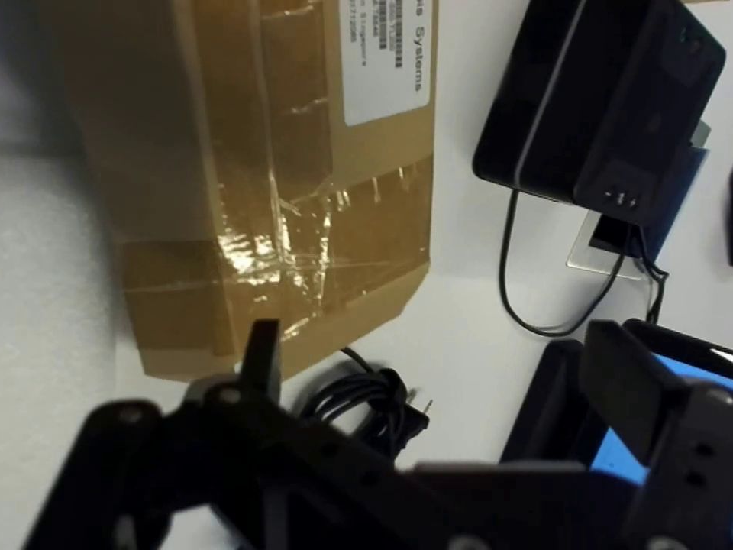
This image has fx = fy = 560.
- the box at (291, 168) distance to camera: 0.21 meters
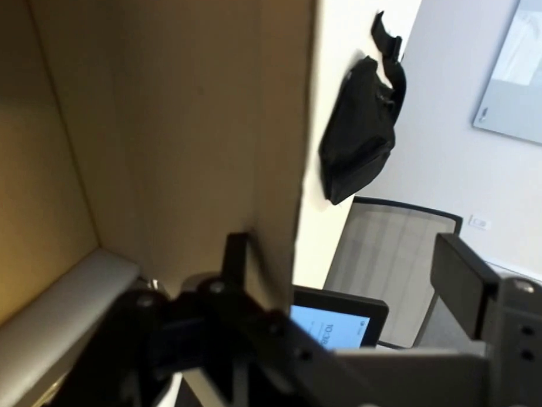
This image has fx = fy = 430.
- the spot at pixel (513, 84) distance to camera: 2.60 meters
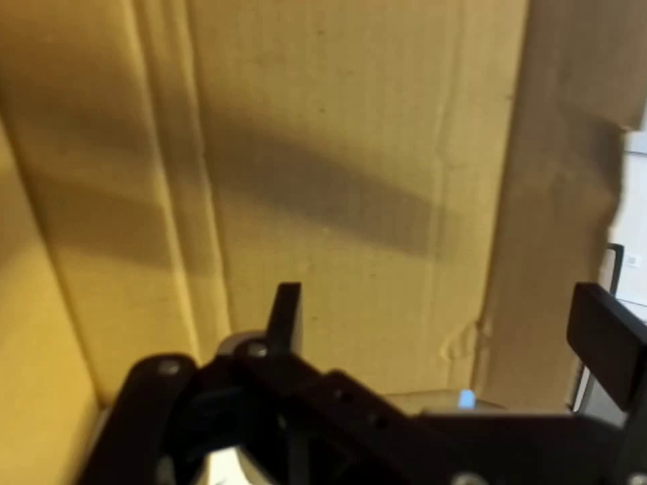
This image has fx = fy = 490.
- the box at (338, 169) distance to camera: 0.18 meters
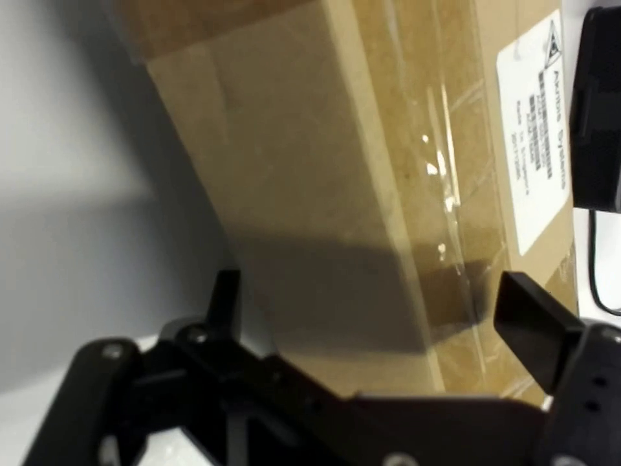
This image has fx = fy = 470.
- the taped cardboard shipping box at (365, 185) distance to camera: 0.12 meters
